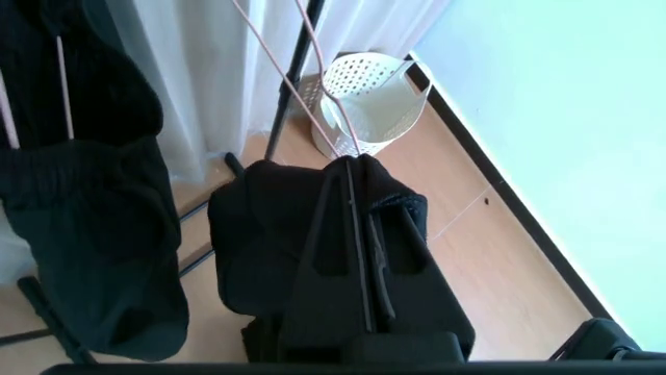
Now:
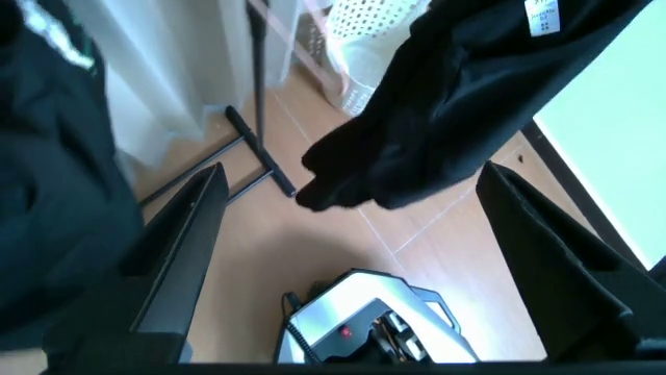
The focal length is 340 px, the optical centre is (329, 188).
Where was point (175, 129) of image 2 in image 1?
[179, 173]
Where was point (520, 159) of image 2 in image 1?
[486, 202]
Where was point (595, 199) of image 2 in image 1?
[552, 236]
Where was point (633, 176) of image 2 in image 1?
[579, 216]
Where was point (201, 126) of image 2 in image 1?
[202, 171]
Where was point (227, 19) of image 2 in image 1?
[244, 82]
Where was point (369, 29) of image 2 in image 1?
[354, 88]
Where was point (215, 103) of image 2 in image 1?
[217, 150]
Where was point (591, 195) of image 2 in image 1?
[548, 232]
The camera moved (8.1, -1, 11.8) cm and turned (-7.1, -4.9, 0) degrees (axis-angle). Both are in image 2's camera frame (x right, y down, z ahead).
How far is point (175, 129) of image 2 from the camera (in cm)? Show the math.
In image 1: (179, 173)
Lens distortion: small
Without the rotation = (179, 173) rotated by (7.1, 4.9, 0) degrees = (211, 132)
Disparity in x = 211 - 175 = 36 px
Pixels from centre = 211 - 329 = -118 px
Depth = (focal length * move right - pixels from centre * move ahead) / disparity = (340 * 8.1 - (-118) * 11.8) / 36 = (2754 - (-1392.4)) / 36 = 4146.4 / 36 = 115.2 cm
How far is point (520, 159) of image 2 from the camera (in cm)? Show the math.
In image 1: (486, 202)
Lens distortion: small
Without the rotation = (486, 202) rotated by (7.1, 4.9, 0) degrees = (523, 159)
Disparity in x = 523 - 520 = 3 px, too small to triangulate
Depth by eye ~ 146.6 cm
